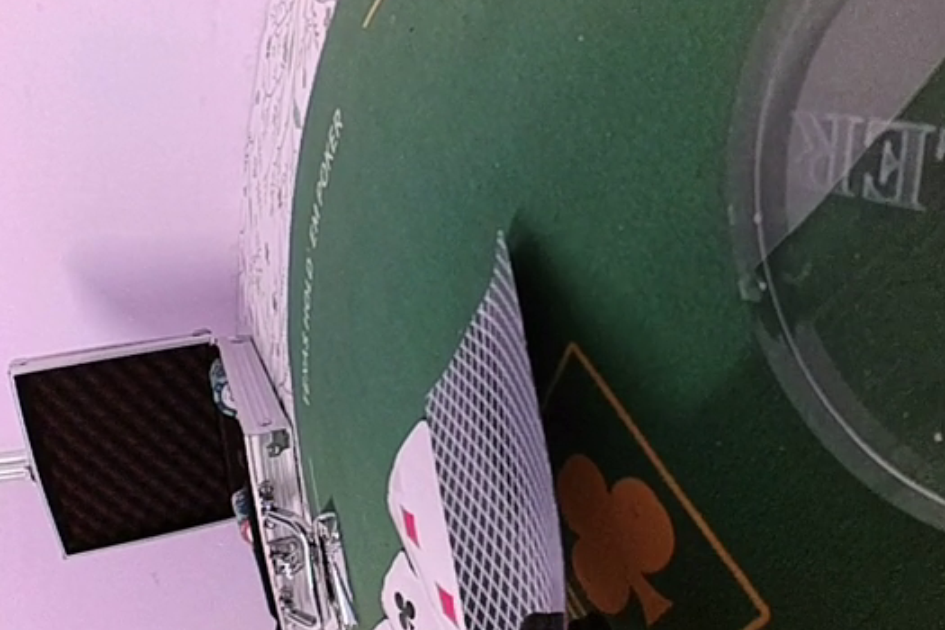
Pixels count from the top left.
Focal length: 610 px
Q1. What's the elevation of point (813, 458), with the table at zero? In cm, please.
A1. 0.0 cm

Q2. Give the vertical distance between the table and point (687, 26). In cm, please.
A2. 0.0 cm

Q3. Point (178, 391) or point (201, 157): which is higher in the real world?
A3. point (178, 391)

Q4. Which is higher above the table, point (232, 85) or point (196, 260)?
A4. point (196, 260)

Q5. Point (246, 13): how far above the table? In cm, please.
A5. 1.6 cm

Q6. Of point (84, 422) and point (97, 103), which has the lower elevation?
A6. point (97, 103)

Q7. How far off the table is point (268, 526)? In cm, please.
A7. 2.6 cm

